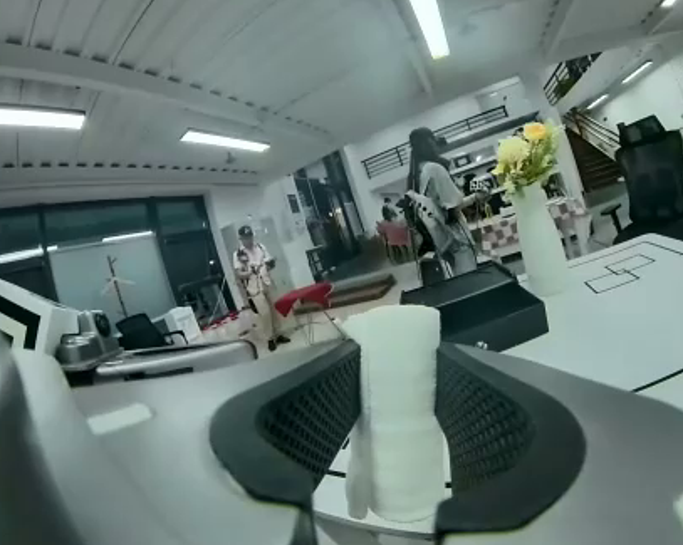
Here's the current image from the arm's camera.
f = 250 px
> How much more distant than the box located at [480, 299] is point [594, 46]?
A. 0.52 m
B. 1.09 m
B.
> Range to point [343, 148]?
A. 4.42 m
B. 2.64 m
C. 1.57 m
A.
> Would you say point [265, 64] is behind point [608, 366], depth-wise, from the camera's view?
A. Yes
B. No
A.
